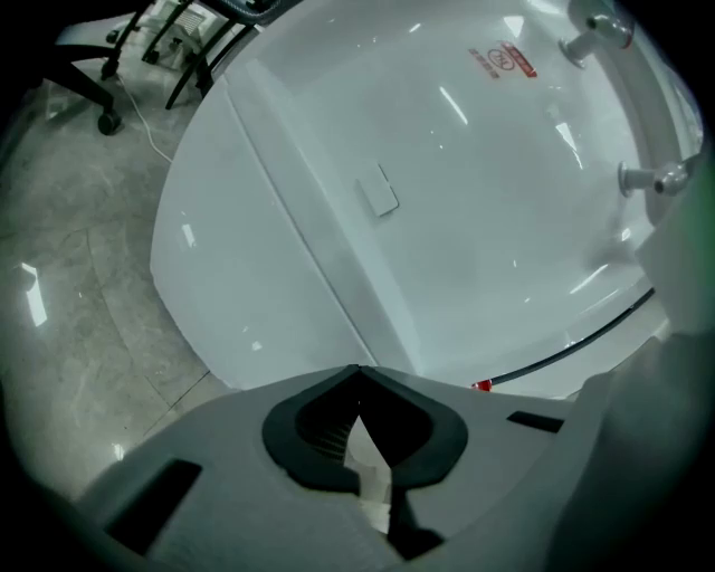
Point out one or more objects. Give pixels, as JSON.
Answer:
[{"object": "cabinet door", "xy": [241, 268]}, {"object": "white water dispenser", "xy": [479, 202]}]

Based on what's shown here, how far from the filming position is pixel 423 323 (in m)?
0.11

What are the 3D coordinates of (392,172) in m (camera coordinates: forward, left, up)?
(0.086, -0.021, 0.063)

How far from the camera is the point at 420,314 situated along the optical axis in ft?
0.37

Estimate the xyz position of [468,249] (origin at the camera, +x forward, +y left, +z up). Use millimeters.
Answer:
(91, -68, 20)

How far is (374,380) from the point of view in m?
0.08

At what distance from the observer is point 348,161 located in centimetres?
8.8

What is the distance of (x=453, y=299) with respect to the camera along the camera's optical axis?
10.4cm

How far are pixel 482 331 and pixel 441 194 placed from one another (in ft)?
0.31

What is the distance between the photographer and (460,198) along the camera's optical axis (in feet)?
0.27

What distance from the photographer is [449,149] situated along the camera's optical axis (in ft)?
0.24

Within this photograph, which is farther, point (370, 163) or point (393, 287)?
point (393, 287)

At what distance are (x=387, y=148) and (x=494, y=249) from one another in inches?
3.46

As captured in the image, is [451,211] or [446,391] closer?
[446,391]

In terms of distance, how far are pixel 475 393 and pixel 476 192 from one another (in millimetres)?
104

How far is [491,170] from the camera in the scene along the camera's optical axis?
0.07 metres

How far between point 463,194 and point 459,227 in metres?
0.02
